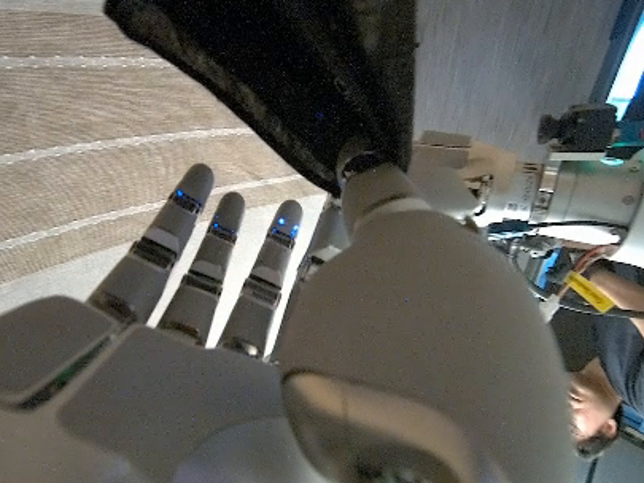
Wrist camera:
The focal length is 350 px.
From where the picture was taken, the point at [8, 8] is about 41 centimeters away.
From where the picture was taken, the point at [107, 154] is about 54 centimeters away.
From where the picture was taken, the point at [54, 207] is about 50 centimeters away.
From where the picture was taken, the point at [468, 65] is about 180 centimeters away.
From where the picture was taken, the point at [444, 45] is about 184 centimeters away.
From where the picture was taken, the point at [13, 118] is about 44 centimeters away.
